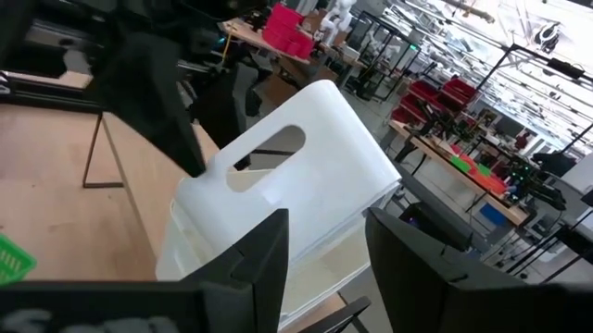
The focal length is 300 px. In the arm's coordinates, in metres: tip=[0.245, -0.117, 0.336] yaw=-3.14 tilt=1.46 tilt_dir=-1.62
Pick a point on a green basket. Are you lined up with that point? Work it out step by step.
Green basket: pixel (17, 263)
Spot straight below the gripper: below the image
Gap right in the image ~ -0.198 m
Gap up in the image ~ 0.144 m
Image right, in the arm's axes = (cos(yaw), sin(yaw)) = (cos(-3.14), sin(-3.14)) = (-1.000, -0.002)
Image up, in the arm's axes = (-sin(yaw), cos(yaw)) = (0.002, -1.000)
Move = gap right * image right + gap up * image up = -0.198 * (-1.000, -0.002) + 0.144 * (0.002, -1.000) = (0.198, -0.144) m
Target = tip + move = (0.245, -0.117) + (0.198, -0.144) = (0.443, -0.261) m
Length of the move = sqrt(0.198**2 + (-0.144)**2) = 0.245 m
Lined up (within 0.02 m)? 0.245 >= 0.02, so no
